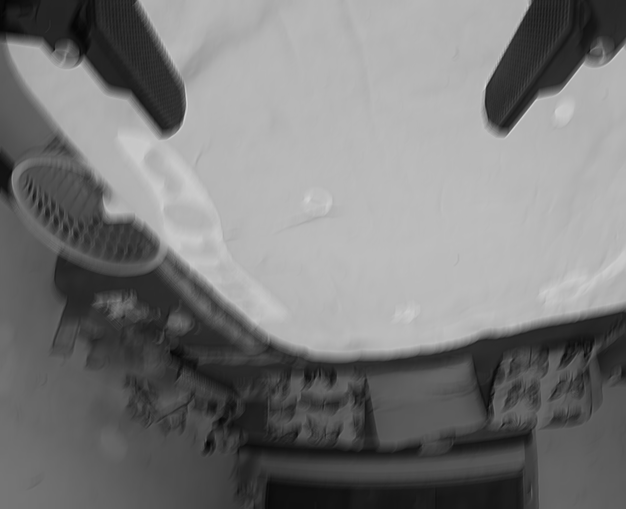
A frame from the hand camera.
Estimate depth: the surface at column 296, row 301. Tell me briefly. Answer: Around 53.3 centimeters.
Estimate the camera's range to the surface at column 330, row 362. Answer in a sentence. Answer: The depth is 181.9 centimeters.
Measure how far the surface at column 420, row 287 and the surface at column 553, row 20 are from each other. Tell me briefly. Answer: Roughly 43.6 centimeters in a straight line.
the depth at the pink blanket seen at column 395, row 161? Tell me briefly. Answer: Somewhere near 30.0 centimeters.
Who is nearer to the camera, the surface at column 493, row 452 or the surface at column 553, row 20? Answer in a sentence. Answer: The surface at column 553, row 20 is in front.
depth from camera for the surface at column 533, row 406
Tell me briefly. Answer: Maybe 156.1 centimeters.
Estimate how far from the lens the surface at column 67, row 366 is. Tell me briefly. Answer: 144.4 centimeters.
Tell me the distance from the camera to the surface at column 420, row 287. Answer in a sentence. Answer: Its depth is about 47.3 centimeters.
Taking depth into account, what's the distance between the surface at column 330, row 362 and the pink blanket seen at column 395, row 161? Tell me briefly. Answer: Around 164.1 centimeters.
